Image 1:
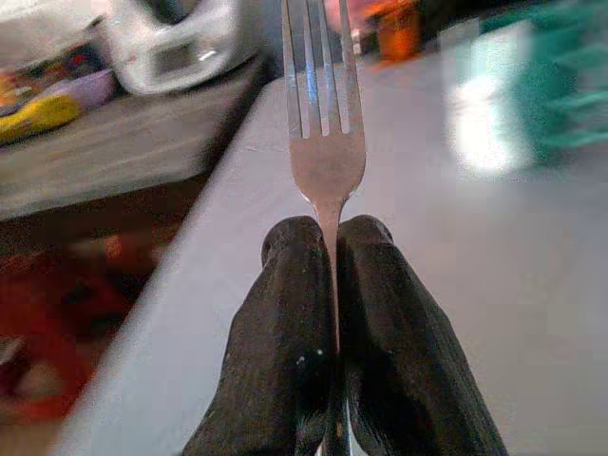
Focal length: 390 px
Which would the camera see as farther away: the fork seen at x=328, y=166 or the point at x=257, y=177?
The point at x=257, y=177
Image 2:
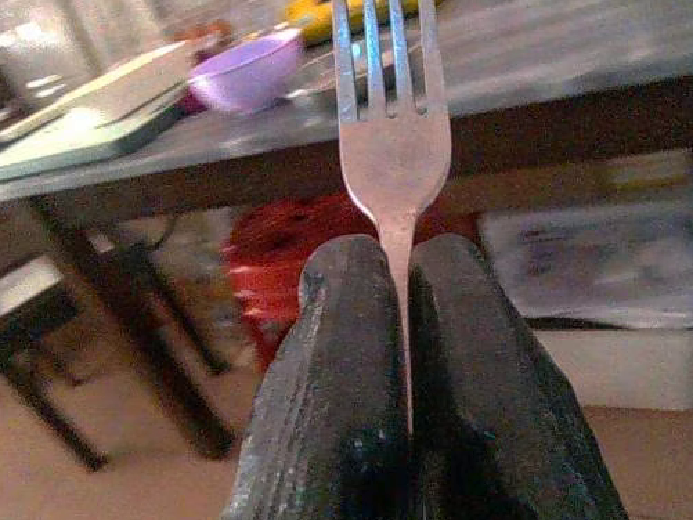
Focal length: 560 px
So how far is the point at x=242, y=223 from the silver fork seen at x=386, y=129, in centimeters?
93.4cm
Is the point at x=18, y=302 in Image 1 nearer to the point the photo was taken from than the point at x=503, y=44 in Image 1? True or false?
False
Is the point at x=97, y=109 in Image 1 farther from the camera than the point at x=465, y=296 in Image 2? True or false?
True
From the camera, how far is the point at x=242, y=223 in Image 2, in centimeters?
103.0cm
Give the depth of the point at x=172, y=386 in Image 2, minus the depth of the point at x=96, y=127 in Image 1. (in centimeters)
15.8cm
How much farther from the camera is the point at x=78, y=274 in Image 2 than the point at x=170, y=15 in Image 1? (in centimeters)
14.3cm
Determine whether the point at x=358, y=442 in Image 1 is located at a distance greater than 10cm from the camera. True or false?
False
